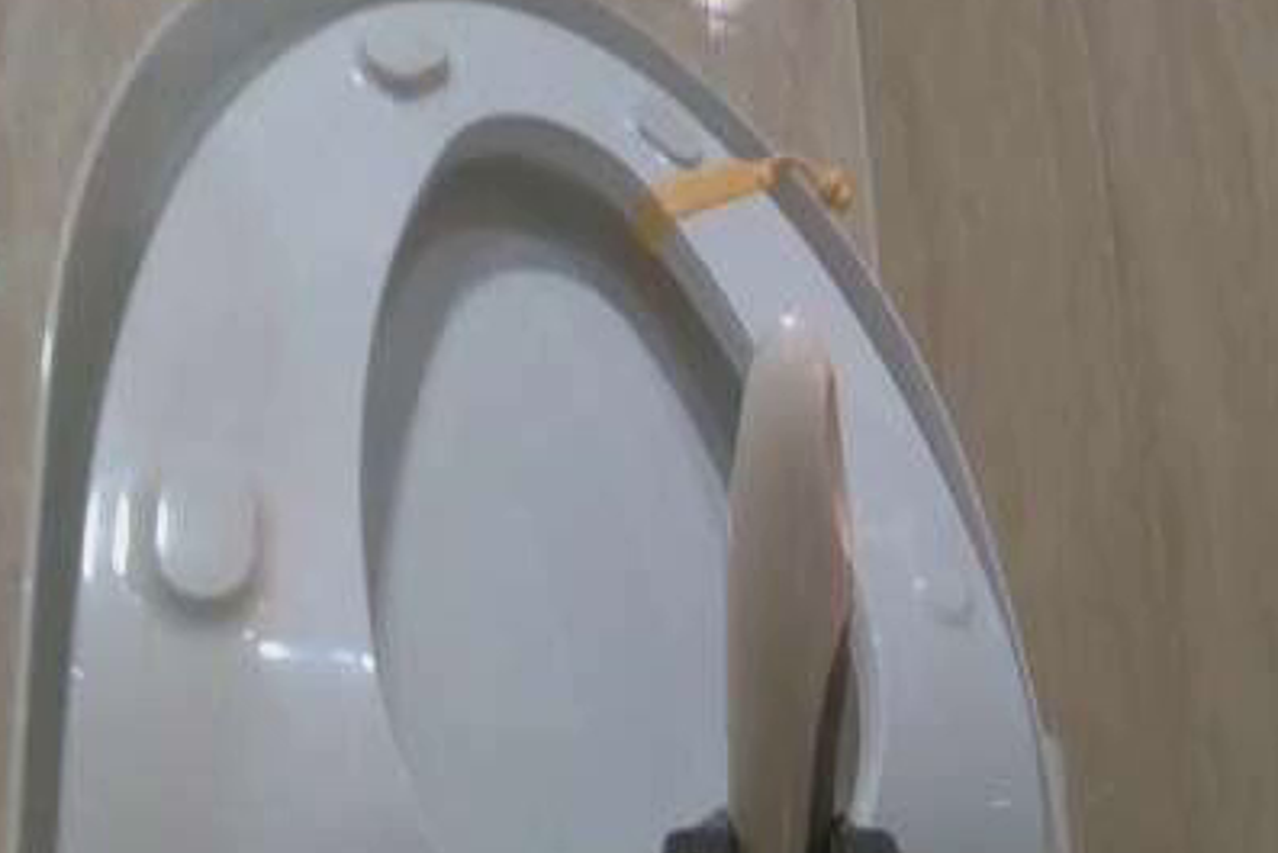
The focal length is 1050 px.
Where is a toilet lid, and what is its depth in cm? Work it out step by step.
Location: (458, 558)
Opposite edges: (33, 599), (1020, 649)
Size in pixels = √((1020 − 33)² + (649 − 599)²) = 988 px
Real size ≈ 37.3 cm
Depth = focal length × real size / size in pixels = 1050 × 37.3 / 988 = 39.6 cm
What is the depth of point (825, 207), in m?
0.554
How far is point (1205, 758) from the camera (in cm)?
76.7
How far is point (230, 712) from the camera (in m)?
0.294
